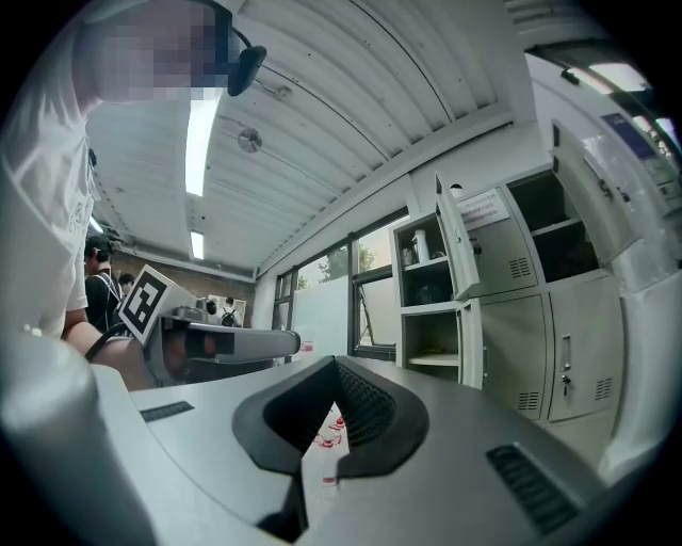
[INFO] distance camera to the point at (247, 175): 156cm.
[INFO] nearer to lens (the point at (333, 208) / the point at (271, 225)): The point at (333, 208).
[INFO] camera-to-point at (269, 305) distance: 384cm.
[INFO] the point at (357, 170) or the point at (454, 218) farther away: The point at (357, 170).
[INFO] camera depth of the point at (281, 169): 153cm.
[INFO] estimated 3D distance, the point at (271, 225) to the point at (357, 170): 169cm.
